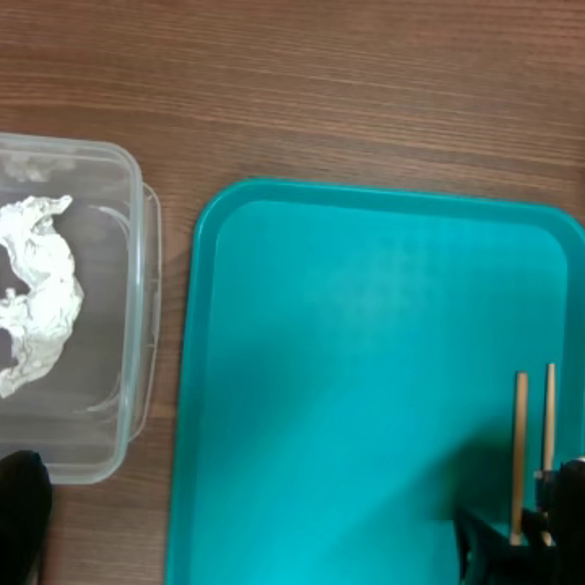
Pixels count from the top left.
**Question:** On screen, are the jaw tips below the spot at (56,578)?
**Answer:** no

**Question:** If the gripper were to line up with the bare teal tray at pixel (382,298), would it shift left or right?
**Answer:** right

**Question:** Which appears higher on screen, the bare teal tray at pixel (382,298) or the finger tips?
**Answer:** the bare teal tray at pixel (382,298)

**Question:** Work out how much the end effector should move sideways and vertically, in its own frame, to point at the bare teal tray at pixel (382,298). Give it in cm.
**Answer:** right by 6.0 cm and down by 10.7 cm

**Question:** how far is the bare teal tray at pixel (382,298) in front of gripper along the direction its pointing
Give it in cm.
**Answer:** roughly 28.8 cm

